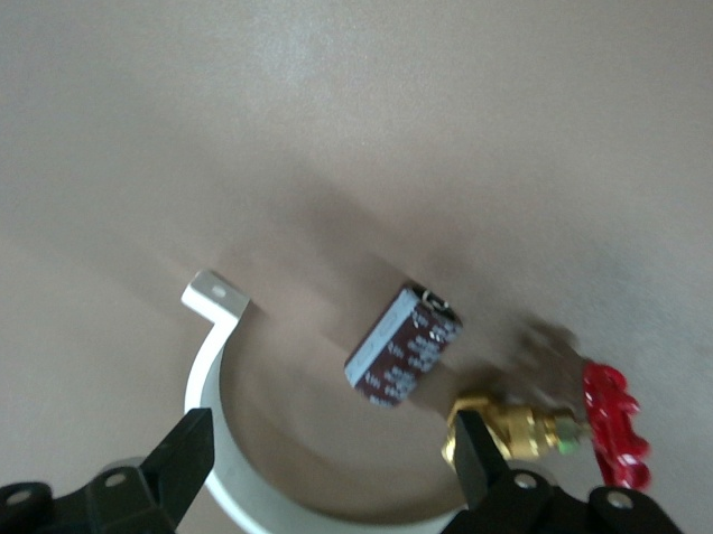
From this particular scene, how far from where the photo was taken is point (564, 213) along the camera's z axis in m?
0.176

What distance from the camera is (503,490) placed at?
0.101 meters

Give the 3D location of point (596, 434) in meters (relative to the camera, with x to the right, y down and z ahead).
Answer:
(0.093, 0.065, 0.164)

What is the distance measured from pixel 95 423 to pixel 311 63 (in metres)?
0.211

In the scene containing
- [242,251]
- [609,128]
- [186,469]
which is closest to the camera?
[186,469]

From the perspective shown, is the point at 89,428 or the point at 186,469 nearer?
the point at 186,469

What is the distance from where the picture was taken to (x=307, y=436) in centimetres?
21.8

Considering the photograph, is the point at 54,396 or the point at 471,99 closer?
the point at 471,99

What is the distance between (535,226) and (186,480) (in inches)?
6.18

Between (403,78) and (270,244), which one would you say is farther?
(270,244)

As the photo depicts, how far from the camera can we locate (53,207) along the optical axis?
20.0 centimetres

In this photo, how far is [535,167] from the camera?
173 millimetres

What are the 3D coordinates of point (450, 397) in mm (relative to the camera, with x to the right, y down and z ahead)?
(44, 62, 204)

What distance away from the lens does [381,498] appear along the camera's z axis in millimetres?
223

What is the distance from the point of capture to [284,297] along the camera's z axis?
7.85 inches

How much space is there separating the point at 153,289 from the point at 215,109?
8.8cm

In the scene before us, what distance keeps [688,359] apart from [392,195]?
5.83 inches

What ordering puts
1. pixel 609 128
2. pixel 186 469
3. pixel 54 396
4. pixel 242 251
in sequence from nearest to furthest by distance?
pixel 186 469, pixel 609 128, pixel 242 251, pixel 54 396

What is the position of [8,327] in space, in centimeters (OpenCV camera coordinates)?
(-17.6, 3.1, 21.9)

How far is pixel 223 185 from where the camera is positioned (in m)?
0.189

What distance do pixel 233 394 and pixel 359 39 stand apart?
17.1 centimetres

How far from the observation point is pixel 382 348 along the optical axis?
174mm

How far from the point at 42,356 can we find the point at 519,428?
23.3cm
